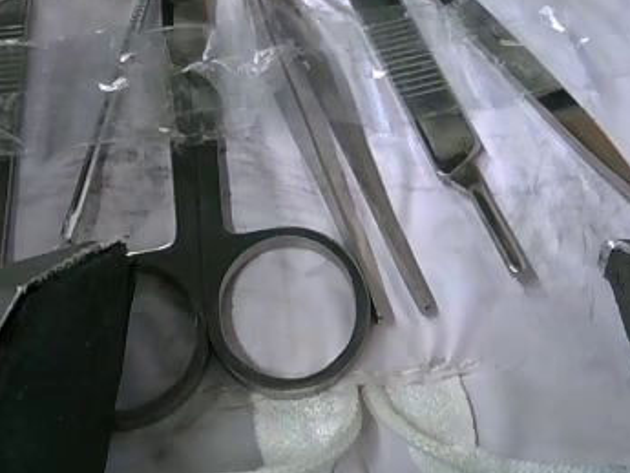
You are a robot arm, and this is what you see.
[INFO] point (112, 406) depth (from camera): 9.1 centimetres
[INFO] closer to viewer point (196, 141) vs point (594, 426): point (594, 426)
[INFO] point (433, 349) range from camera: 9.8 centimetres
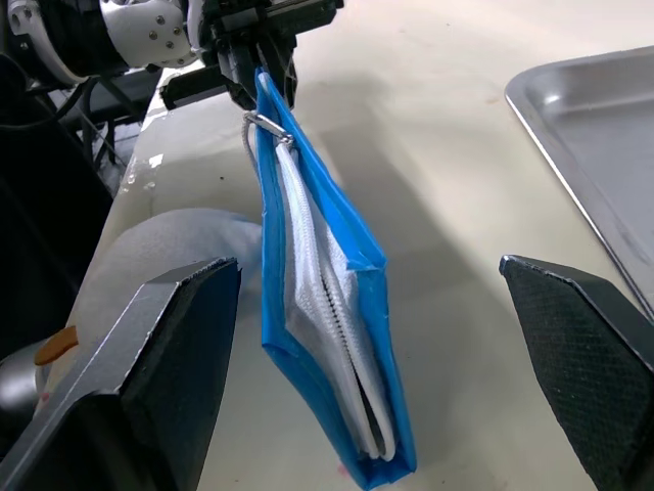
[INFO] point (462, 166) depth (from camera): 23.7 centimetres
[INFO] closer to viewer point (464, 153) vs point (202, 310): point (202, 310)
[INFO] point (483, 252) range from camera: 18.4 centimetres
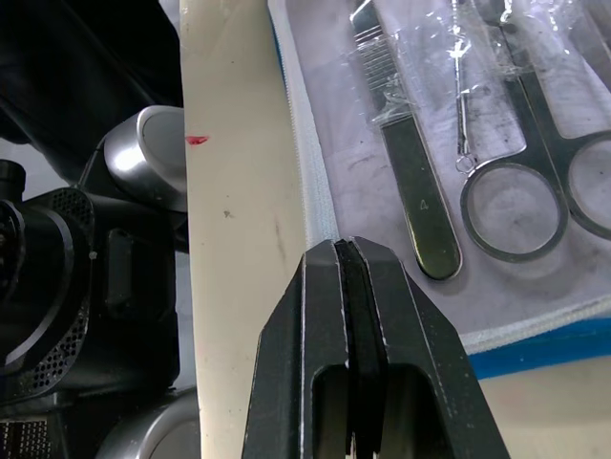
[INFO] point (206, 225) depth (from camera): 12.8 centimetres
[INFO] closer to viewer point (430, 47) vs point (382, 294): point (382, 294)
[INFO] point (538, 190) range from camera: 10.0 centimetres
